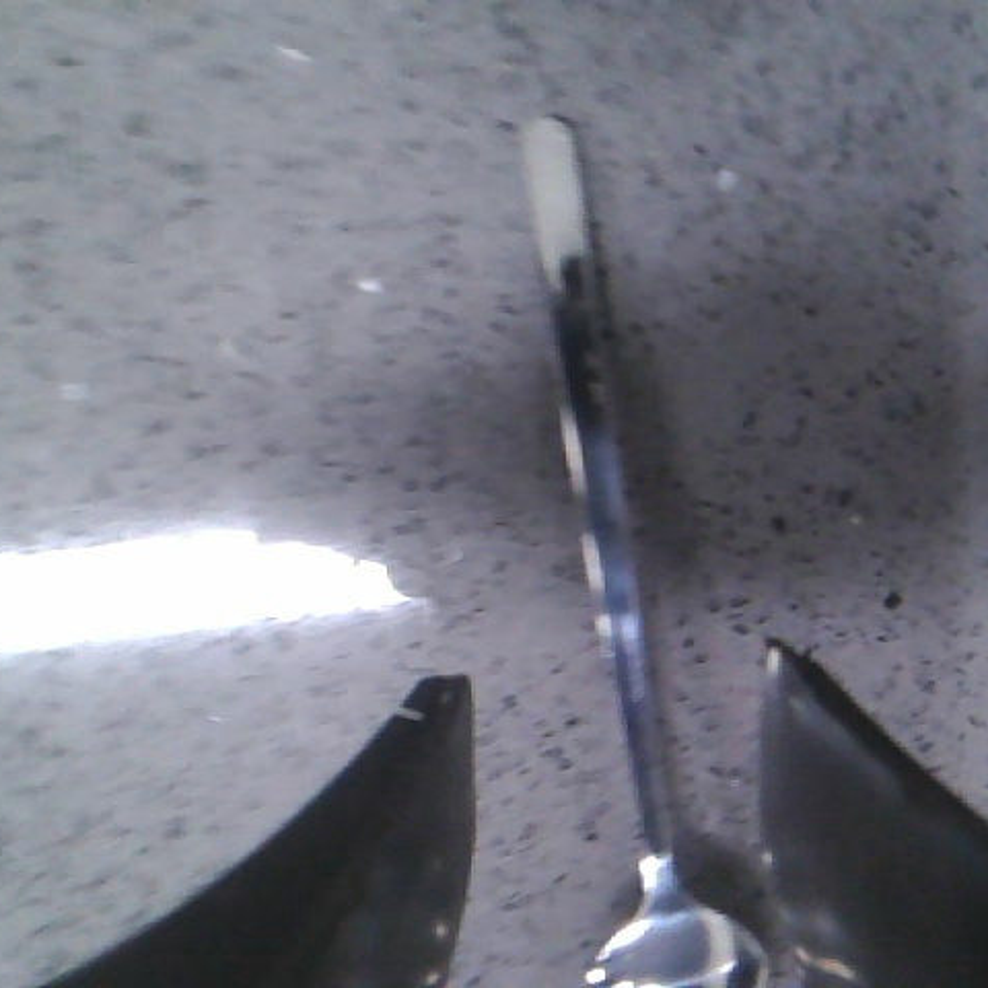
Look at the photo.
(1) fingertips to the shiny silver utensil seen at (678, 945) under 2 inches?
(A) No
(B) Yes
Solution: A
